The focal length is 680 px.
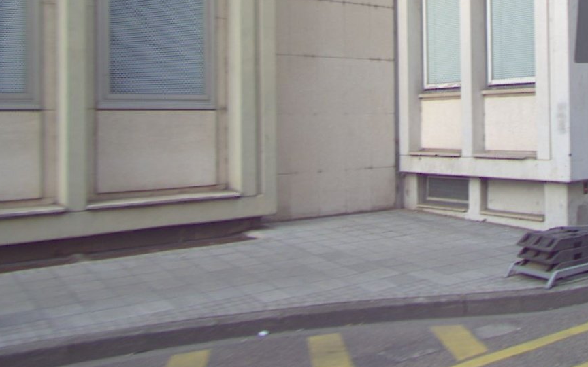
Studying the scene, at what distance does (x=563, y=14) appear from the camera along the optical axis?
25.3 feet

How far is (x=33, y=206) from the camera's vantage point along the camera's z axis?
757 cm

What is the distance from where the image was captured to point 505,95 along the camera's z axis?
8.88m

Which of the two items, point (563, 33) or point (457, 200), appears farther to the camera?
point (457, 200)

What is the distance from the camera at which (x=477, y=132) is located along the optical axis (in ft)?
30.0

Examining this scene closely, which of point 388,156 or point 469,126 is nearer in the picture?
point 469,126

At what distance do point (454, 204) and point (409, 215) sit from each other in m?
0.71

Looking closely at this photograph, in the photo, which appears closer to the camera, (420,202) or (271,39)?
(271,39)

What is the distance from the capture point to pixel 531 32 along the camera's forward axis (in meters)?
8.54

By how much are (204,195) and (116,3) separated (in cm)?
239

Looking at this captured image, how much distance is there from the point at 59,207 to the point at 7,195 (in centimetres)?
57

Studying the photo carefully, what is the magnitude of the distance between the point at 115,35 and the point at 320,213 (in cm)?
357

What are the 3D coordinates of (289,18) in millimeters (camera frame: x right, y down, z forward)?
(-58, -2214, 9407)

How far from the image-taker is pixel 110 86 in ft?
26.9

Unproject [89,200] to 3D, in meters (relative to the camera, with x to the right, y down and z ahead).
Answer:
(-2.15, 0.16, 7.89)

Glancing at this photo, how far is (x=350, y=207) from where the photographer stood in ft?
33.0

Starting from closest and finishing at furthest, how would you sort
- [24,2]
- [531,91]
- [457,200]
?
[24,2] < [531,91] < [457,200]

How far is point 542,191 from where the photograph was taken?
8.55 meters

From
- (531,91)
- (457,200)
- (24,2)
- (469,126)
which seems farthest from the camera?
(457,200)

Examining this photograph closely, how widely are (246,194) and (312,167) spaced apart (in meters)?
1.38

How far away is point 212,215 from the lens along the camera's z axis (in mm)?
8521

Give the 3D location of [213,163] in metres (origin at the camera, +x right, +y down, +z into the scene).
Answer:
(-0.98, -0.25, 8.85)

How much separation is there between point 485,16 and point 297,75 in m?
2.76
